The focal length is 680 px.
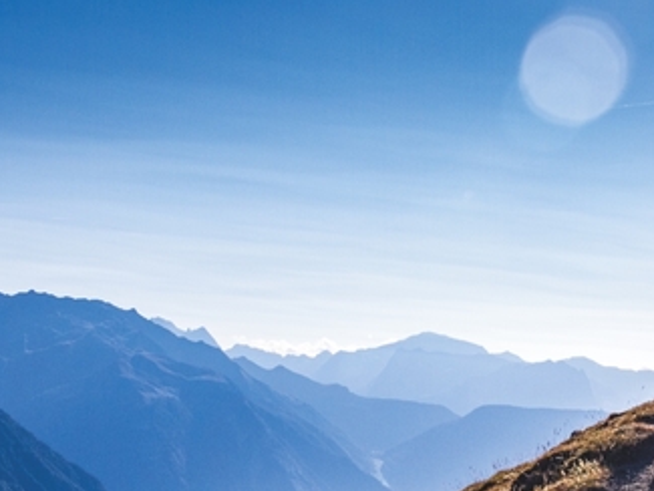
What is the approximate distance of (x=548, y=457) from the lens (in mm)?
16867

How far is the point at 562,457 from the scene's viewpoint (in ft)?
53.1

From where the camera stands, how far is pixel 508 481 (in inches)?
755

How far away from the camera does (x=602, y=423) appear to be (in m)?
21.0

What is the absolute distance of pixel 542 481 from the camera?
50.6 feet
